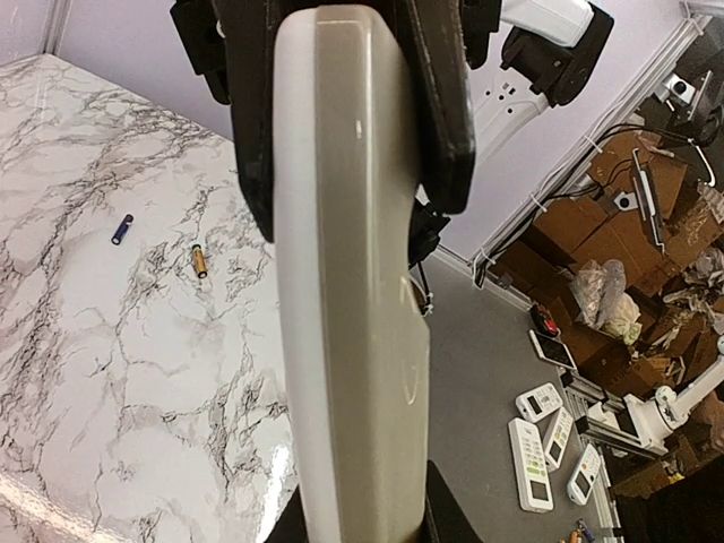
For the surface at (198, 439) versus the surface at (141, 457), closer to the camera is the surface at (141, 457).
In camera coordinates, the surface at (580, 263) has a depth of 212 centimetres.
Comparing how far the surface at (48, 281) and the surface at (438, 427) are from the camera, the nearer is the surface at (48, 281).
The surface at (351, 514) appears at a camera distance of 5 centimetres.
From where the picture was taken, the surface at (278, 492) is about 27 centimetres away.
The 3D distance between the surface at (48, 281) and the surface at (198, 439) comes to 20 centimetres.
